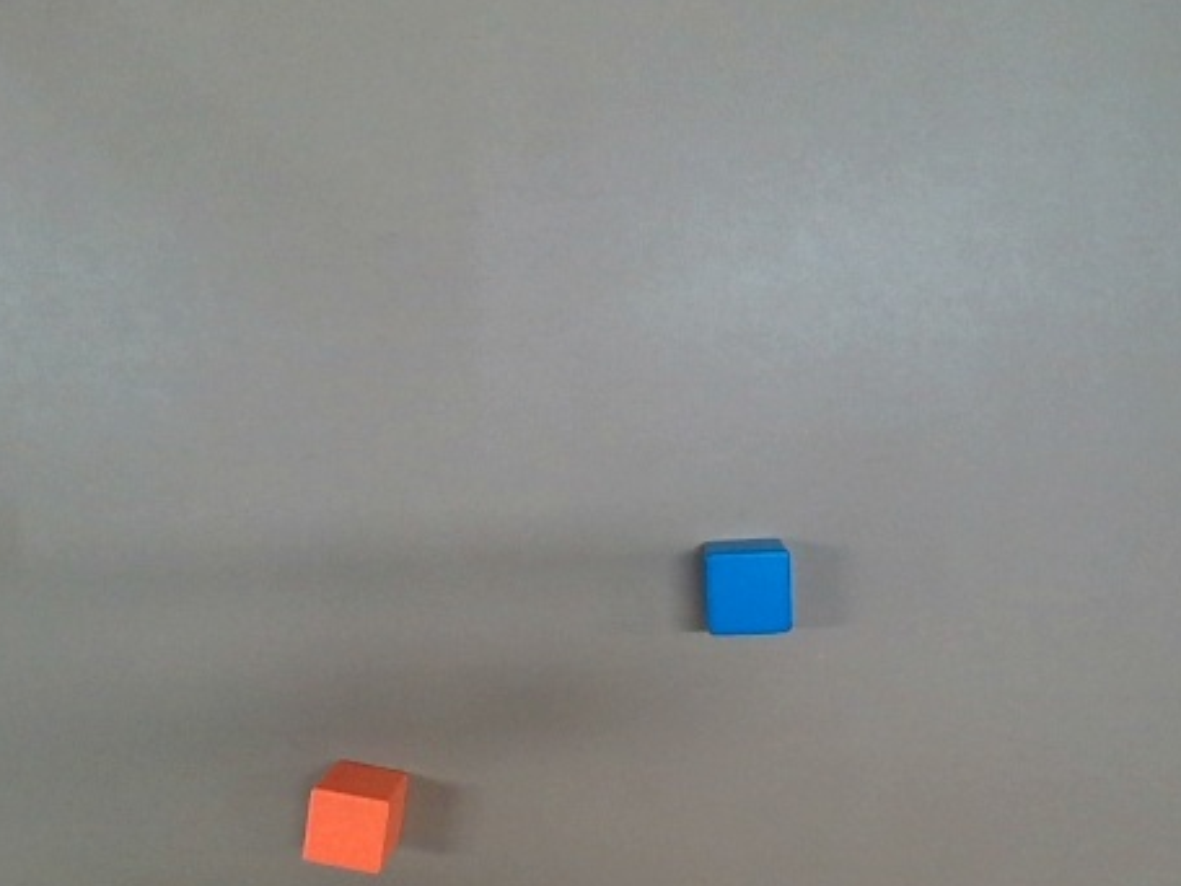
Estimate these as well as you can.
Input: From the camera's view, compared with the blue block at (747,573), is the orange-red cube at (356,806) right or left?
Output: Left.
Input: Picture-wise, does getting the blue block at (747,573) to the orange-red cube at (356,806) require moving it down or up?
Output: Down.
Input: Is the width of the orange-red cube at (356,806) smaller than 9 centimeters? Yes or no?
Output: Yes.
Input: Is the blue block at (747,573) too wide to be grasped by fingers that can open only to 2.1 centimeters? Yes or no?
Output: Yes.
